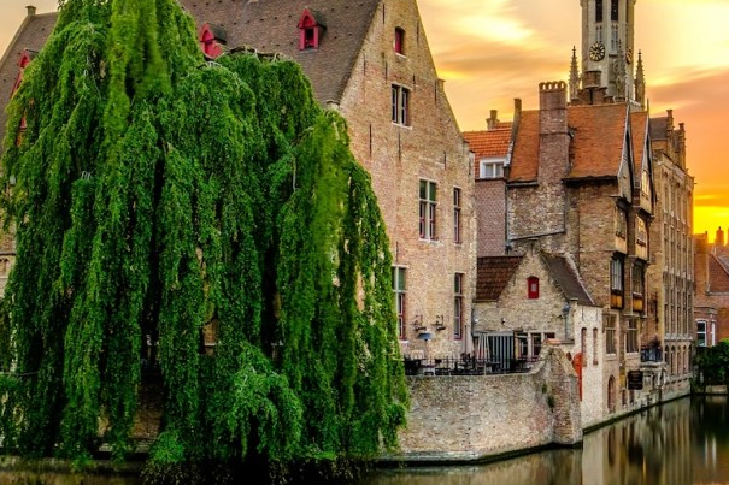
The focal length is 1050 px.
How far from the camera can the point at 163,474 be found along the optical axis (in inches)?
869

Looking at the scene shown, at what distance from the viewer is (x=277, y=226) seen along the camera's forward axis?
21.5 meters

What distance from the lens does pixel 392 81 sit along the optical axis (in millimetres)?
29356

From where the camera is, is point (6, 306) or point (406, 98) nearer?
point (6, 306)

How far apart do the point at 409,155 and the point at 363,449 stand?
10.6 meters

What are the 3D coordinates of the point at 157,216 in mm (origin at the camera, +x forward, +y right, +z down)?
(20295, -3856, -478)

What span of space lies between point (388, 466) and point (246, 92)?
9.11 metres

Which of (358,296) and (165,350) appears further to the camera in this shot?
(358,296)

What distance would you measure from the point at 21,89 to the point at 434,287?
1301 centimetres

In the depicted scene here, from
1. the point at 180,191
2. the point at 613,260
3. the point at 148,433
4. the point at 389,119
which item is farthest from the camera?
the point at 613,260

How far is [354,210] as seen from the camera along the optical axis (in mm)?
22059

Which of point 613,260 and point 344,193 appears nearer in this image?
point 344,193

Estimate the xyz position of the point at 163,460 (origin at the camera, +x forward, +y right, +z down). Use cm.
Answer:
(1987, -373, 408)

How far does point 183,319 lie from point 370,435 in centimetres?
460

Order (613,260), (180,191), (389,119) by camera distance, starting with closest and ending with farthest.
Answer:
1. (180,191)
2. (389,119)
3. (613,260)

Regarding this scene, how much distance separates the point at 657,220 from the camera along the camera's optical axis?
46774mm

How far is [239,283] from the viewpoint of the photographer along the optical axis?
20903 mm

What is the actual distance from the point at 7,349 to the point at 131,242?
4028mm

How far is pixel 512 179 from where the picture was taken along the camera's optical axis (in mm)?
37400

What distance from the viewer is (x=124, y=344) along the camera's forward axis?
20.1 m

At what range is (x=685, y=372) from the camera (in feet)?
173

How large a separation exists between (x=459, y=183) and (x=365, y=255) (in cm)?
1045

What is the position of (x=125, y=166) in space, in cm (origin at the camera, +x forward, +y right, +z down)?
(1999, -435, -137)
